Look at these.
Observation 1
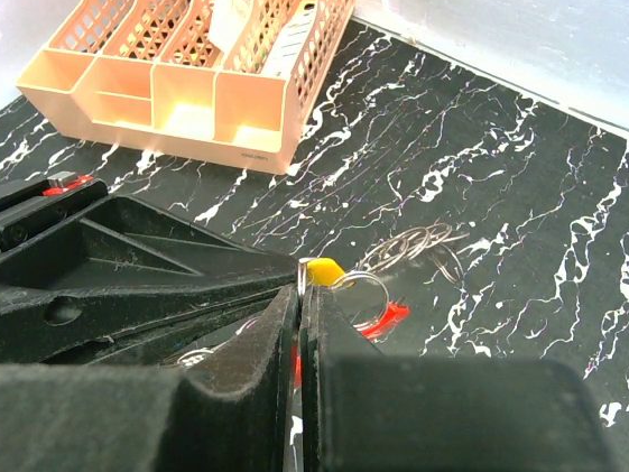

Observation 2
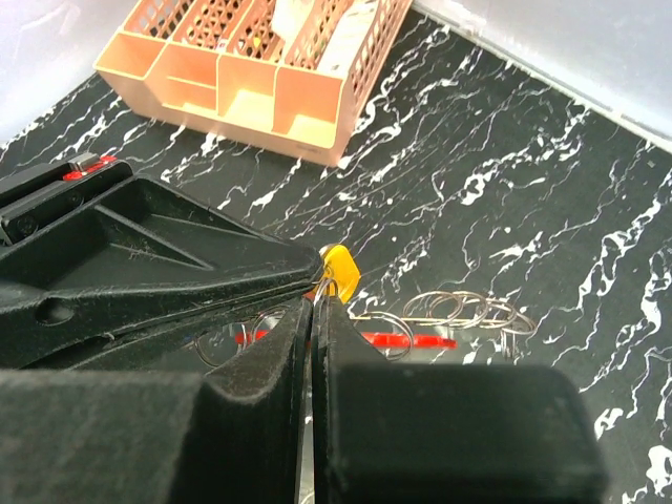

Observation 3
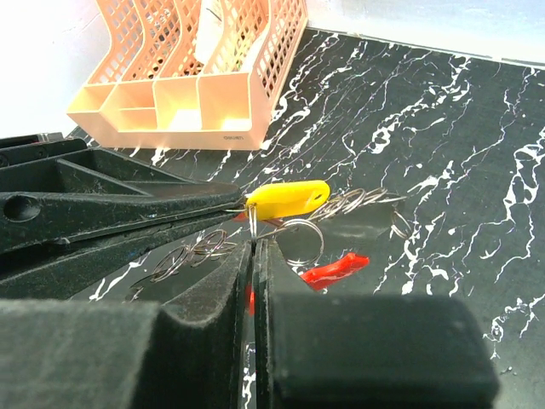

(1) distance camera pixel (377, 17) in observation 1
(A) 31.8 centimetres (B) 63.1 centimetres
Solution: B
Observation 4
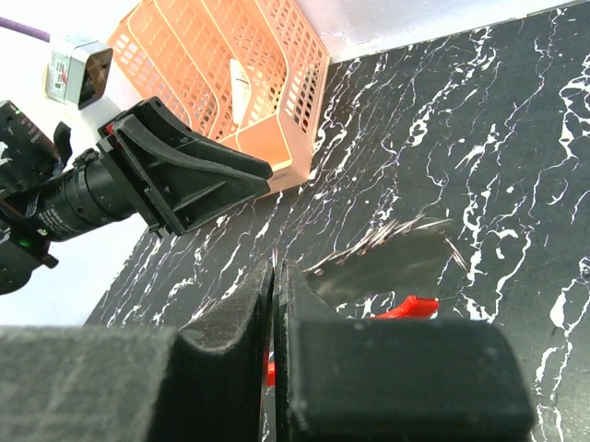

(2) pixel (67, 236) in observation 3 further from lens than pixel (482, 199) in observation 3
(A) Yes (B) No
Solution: B
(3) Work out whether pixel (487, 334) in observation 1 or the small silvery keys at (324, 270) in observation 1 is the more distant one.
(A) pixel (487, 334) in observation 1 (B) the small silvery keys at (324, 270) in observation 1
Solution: A
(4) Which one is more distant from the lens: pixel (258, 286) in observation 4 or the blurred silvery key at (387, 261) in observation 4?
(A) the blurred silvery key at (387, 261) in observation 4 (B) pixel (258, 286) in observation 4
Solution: A
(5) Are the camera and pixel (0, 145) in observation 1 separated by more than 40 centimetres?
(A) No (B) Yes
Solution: B
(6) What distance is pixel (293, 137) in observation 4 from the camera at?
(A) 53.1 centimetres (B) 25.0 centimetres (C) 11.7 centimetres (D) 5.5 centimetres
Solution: A
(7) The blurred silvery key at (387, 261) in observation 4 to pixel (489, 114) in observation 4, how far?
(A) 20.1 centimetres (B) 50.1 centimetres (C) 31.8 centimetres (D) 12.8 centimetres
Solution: A
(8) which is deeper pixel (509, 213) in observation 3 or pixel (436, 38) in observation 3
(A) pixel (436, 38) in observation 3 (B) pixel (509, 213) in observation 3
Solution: A
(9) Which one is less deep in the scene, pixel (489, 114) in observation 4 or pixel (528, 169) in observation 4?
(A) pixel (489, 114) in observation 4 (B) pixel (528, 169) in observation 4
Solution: B
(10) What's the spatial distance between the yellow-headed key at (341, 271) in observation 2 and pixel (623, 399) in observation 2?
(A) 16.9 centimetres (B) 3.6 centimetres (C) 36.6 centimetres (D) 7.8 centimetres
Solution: C
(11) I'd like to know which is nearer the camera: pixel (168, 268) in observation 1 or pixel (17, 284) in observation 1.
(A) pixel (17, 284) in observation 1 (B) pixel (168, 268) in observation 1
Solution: A
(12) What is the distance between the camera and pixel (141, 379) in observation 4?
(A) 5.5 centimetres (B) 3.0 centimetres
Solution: B
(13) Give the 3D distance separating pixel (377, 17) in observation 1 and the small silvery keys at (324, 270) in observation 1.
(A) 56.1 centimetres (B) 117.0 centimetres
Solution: A
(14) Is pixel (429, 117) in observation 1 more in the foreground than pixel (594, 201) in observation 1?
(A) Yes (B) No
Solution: B
